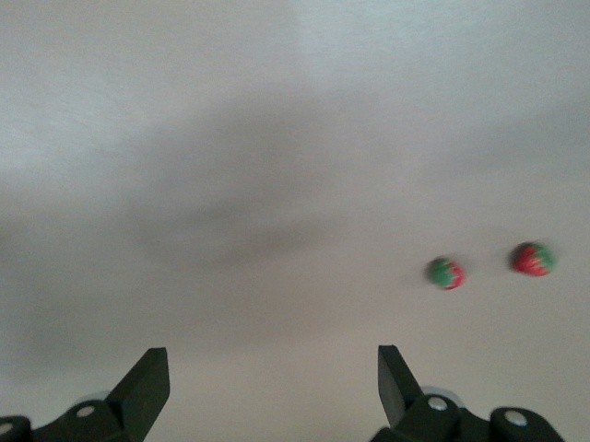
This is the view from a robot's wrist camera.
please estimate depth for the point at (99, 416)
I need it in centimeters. roughly 10.1 cm
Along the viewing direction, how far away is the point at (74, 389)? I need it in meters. roughly 0.492 m
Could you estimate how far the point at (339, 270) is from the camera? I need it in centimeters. roughly 38.6 cm
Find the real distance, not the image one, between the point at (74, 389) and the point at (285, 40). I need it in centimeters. roughly 52.7 cm
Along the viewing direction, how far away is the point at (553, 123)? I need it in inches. roughly 12.2 in
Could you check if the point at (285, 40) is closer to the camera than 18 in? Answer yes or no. yes
